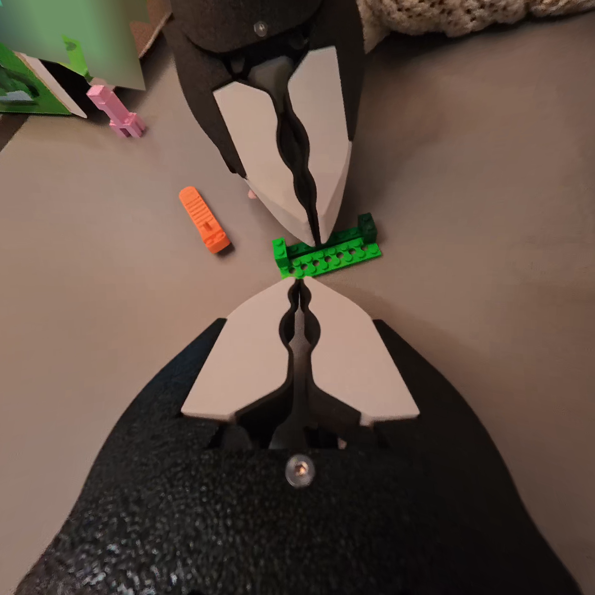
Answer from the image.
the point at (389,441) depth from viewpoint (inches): 2.3
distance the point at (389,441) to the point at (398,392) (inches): 0.6
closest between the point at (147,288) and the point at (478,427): point at (478,427)
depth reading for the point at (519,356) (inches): 5.0
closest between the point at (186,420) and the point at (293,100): point at (186,420)
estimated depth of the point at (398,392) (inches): 2.7
